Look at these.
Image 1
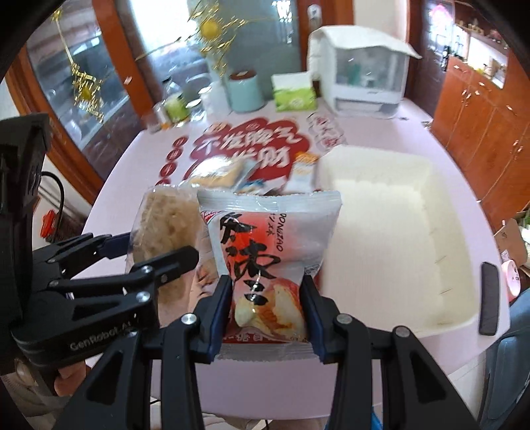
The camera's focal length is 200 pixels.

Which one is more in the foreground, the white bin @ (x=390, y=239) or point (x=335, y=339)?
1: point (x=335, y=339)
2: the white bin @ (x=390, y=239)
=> 1
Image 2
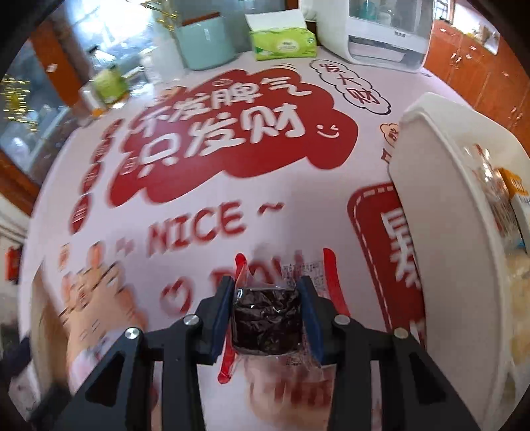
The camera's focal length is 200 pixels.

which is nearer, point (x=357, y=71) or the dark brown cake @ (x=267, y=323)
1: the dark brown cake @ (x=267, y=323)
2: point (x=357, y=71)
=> 1
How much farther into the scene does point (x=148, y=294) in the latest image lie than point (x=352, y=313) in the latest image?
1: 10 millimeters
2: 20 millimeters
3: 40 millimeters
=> 2
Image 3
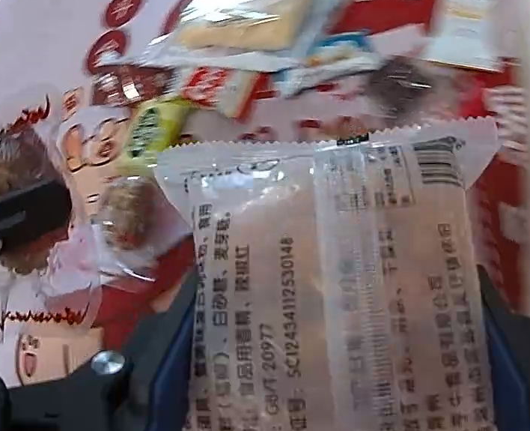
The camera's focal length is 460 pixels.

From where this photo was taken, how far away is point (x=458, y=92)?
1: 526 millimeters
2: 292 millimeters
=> 2
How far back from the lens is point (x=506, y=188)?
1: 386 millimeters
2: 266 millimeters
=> 2
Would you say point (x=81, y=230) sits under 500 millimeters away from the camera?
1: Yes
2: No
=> 1
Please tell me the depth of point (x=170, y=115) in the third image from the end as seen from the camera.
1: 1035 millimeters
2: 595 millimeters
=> 2
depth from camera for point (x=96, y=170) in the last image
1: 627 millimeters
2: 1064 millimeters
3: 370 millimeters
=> 3
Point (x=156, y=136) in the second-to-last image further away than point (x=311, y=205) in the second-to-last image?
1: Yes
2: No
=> 1
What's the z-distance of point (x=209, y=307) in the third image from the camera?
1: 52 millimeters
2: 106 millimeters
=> 2
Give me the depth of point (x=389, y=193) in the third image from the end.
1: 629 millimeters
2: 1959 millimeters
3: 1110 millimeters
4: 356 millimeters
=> 4
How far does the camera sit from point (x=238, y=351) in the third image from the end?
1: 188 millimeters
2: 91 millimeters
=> 2
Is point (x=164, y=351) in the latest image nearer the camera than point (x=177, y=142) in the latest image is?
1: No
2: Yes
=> 2
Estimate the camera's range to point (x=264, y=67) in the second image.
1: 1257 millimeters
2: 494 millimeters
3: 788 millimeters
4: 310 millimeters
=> 4
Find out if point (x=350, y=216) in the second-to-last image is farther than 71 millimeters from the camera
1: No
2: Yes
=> 2
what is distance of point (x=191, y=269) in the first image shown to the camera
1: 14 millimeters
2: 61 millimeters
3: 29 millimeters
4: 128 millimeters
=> 4
